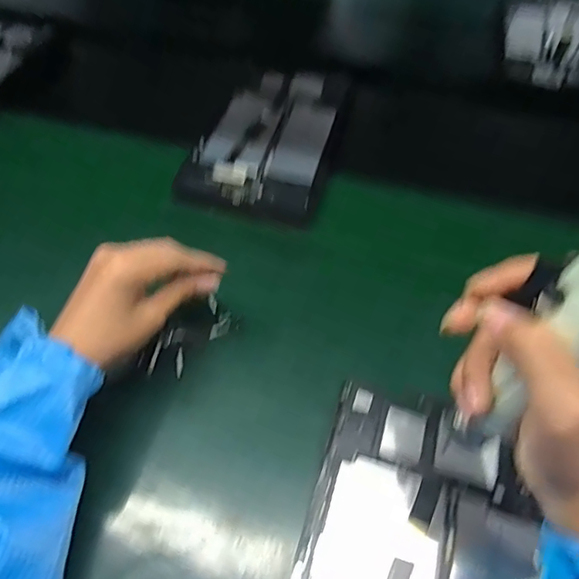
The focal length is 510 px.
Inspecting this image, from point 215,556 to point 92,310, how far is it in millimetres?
190

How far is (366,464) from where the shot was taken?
36.9 centimetres

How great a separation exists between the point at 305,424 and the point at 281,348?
76 millimetres

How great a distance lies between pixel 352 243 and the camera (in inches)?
20.61

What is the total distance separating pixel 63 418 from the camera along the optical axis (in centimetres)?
32.4

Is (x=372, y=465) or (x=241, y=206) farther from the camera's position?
(x=241, y=206)

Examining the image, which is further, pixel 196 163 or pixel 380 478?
pixel 196 163

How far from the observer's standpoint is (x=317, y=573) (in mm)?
330

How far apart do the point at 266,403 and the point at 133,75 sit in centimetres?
91.0

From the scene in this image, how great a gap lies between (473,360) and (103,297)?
0.783ft

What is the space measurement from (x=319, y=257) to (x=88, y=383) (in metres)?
0.26

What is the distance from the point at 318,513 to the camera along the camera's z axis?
34.9cm

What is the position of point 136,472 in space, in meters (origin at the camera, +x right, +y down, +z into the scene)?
(-0.127, 0.152, 0.428)

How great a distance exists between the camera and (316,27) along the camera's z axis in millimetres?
1058

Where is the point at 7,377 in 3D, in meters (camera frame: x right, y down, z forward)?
(-0.179, 0.055, 0.322)

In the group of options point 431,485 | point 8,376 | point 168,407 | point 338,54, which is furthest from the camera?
point 338,54

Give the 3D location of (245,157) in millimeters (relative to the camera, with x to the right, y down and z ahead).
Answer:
(-48, -146, 560)

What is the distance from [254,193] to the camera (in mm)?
535

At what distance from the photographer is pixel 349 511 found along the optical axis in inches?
13.92

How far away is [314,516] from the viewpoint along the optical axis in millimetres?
349

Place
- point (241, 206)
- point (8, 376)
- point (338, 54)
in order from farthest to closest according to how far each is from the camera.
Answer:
point (338, 54) > point (241, 206) > point (8, 376)

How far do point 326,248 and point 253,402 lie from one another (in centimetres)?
16.9
